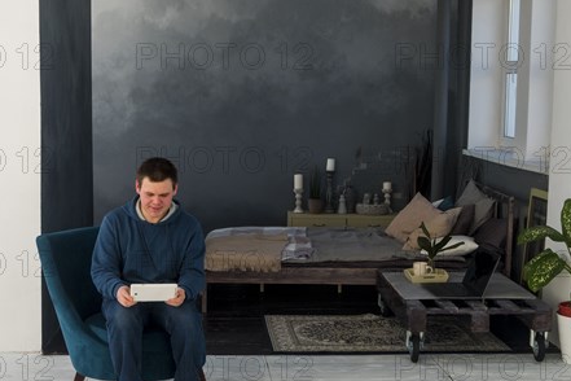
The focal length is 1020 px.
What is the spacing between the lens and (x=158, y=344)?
4.90m

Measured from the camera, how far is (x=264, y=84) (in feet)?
32.9

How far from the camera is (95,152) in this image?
1016 centimetres

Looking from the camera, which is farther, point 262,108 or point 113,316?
point 262,108

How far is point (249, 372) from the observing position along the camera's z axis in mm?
5761

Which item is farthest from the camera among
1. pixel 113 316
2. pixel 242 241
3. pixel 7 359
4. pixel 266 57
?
pixel 266 57

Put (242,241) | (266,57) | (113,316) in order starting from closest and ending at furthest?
(113,316), (242,241), (266,57)

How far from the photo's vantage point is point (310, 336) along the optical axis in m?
6.61

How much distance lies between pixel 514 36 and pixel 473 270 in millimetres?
3025

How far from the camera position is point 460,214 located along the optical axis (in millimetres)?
7902

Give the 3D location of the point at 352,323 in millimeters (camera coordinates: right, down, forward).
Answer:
(458, 902, 6976)

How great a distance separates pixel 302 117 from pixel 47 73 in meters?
4.40

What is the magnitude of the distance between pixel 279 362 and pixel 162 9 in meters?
4.94

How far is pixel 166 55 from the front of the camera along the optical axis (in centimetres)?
998

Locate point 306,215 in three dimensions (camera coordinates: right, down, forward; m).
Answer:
(0.20, 0.24, 9.72)

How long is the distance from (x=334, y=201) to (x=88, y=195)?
3400 millimetres

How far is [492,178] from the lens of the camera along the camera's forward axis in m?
8.53

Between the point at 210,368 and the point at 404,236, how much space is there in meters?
2.73

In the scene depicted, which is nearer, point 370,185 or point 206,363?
point 206,363

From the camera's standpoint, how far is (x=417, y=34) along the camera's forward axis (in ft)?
32.8

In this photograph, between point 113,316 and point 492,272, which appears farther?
point 492,272

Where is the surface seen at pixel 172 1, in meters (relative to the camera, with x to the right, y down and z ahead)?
(-1.09, -1.82, 9.90)

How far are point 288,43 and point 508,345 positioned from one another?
4.48m
